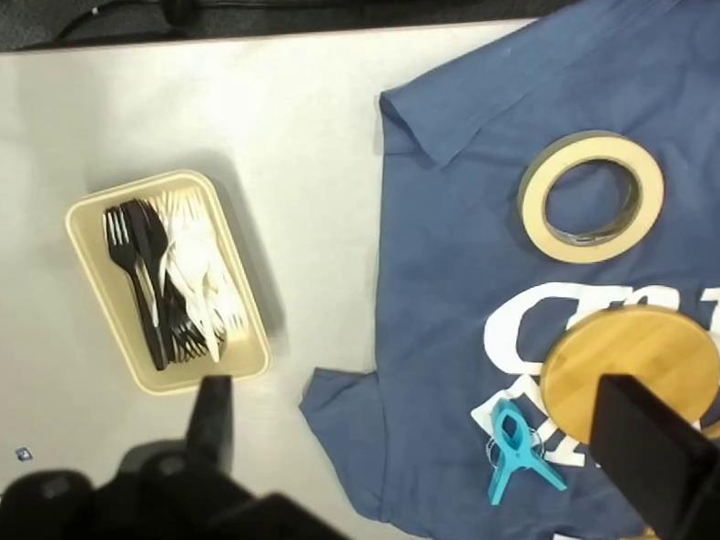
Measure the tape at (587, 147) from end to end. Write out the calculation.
Physical span ≈ 11.8 cm
Endpoints: (591, 131), (591, 262)
Span in the image = 262 - 131 = 131 px
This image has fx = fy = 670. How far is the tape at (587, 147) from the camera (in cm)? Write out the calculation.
Distance = focal length * physical span / span in the image = 670 * 11.8 / 131 = 60.4 cm
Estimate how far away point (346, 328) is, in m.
0.698
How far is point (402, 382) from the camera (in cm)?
70.6
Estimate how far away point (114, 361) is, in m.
0.759
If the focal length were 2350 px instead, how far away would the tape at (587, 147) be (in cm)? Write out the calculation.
Distance = focal length * physical span / span in the image = 2350 * 11.8 / 131 = 211.7 cm
